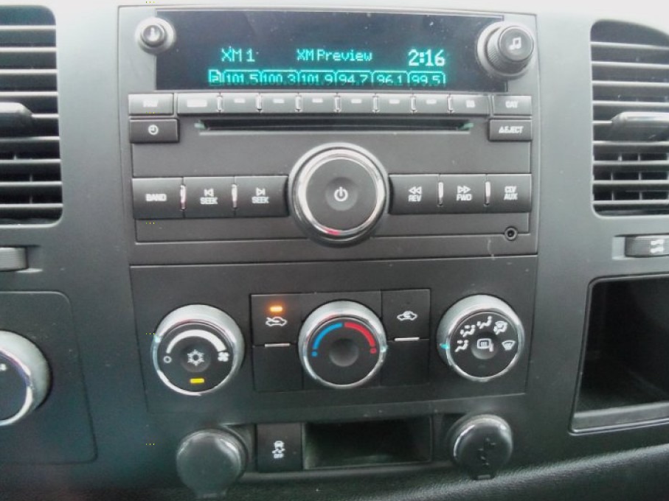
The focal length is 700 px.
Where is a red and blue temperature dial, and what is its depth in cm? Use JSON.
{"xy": [342, 345], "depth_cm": 31.6}
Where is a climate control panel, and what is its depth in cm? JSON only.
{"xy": [332, 332], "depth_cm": 31.0}
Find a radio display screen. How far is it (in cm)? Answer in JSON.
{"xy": [322, 52], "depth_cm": 31.3}
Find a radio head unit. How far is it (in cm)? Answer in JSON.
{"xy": [332, 131], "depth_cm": 31.4}
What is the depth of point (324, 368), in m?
0.31
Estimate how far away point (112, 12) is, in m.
0.31
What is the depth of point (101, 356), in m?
0.33
